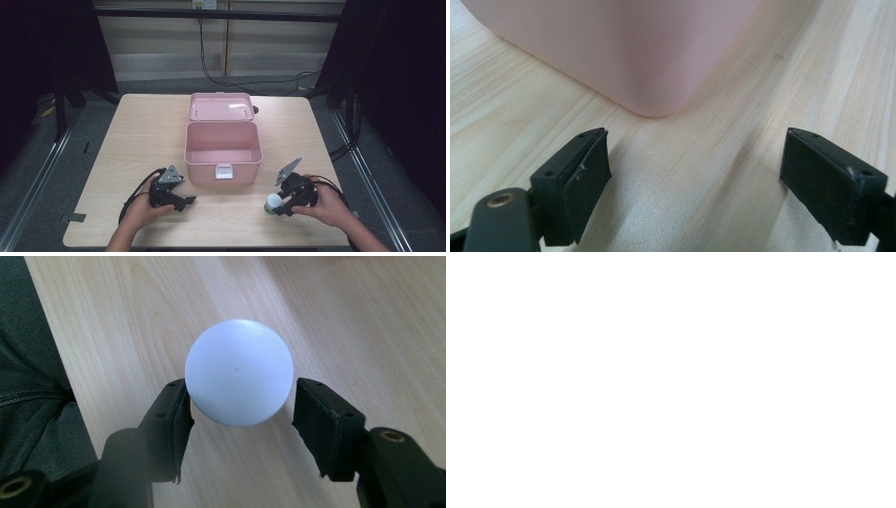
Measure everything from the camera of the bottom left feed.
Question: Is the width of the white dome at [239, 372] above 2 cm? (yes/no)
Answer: yes

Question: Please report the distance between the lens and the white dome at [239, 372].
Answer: 0.085 m

